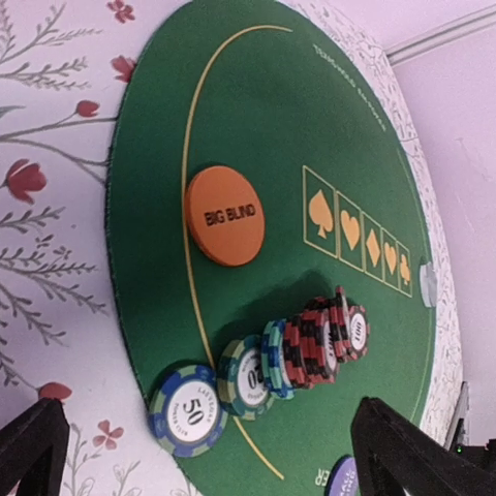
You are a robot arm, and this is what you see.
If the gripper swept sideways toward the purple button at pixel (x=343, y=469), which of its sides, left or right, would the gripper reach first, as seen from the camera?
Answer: Left.
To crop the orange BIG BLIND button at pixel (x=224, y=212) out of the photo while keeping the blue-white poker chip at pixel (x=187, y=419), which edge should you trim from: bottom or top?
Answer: Top.
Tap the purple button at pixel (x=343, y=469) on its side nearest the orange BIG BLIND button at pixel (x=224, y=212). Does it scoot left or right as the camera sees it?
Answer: Right.
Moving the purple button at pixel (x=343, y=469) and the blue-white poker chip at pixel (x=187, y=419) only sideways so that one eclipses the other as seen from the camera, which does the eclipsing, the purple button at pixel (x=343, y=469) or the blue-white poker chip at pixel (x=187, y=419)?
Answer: The blue-white poker chip.
